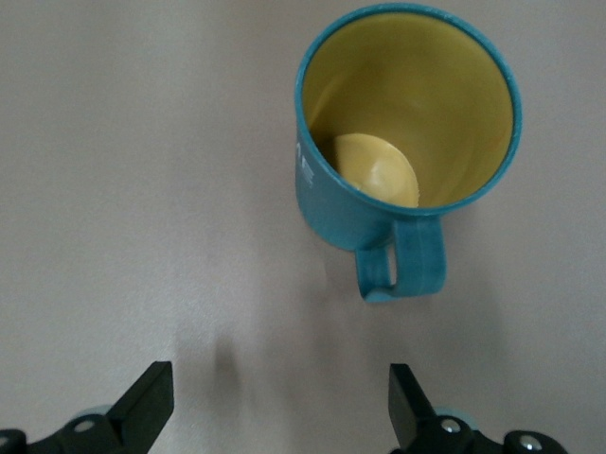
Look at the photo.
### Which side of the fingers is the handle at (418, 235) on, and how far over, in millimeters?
right 48 mm

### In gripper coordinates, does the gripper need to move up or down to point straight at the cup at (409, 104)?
up

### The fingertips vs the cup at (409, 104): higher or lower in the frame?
lower

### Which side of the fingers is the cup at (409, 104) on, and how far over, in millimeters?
right 60 mm

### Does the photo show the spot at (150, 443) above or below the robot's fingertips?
below

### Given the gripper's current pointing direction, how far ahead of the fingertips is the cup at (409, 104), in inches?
0.9 in

